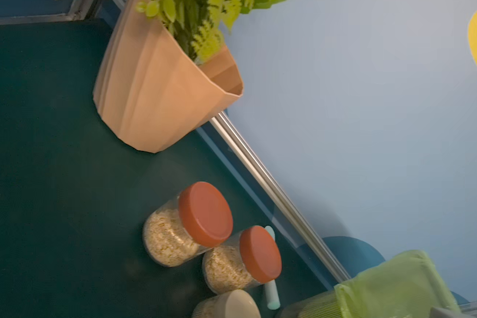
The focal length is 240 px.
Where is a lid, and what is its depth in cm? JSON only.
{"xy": [204, 207], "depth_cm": 29.3}
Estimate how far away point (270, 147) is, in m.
0.586
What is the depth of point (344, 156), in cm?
55.6
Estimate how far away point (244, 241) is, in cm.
34.5
